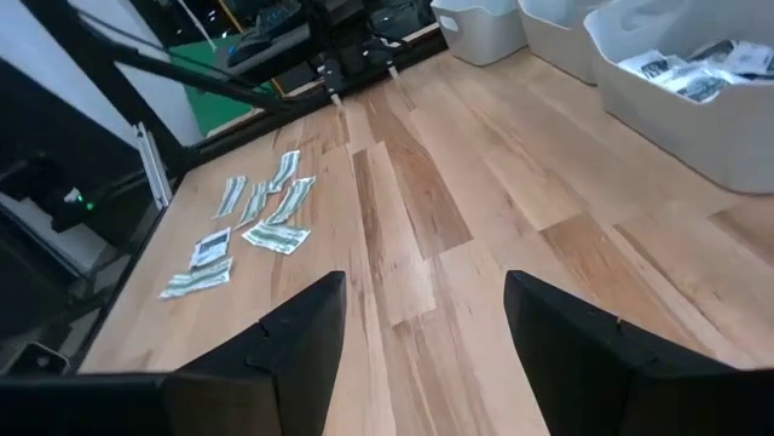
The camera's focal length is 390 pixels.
The left/right gap between the gripper fingers and the loose sachets at <278, 237> measures 135 mm to the left.
Projected onto the approach axis, the distance from the fingertips to the loose sachets at <278, 237> comes to 290 mm.
